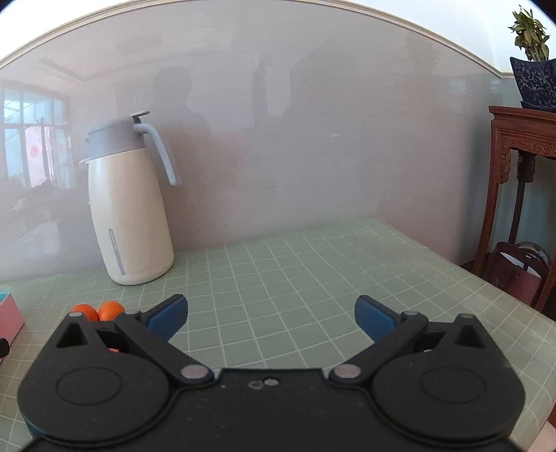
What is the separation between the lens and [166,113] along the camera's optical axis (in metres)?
0.410

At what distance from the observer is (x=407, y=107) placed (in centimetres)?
53.4

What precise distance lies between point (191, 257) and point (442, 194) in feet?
2.337

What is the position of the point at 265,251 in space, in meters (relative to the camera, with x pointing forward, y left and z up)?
(0.455, 0.012, -0.027)

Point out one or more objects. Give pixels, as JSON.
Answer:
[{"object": "potted plant", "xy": [533, 70]}, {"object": "carved wooden stand", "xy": [521, 181]}]

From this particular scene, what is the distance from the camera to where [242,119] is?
1.483 ft

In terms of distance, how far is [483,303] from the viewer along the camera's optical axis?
246 millimetres

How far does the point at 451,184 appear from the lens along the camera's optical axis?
2.157 feet

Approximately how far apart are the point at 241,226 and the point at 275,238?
2.86 inches

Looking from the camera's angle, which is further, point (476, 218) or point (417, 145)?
point (476, 218)

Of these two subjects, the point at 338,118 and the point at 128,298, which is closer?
the point at 128,298

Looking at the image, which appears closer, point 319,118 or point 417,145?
point 319,118

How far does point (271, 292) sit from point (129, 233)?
226 millimetres

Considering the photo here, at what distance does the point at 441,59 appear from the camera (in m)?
0.514

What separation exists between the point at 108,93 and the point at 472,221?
44.92 inches

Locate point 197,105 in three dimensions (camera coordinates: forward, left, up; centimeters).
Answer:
(42.1, 13.8, 24.1)

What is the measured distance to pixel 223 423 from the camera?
0.133 ft

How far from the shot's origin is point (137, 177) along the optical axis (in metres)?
0.337
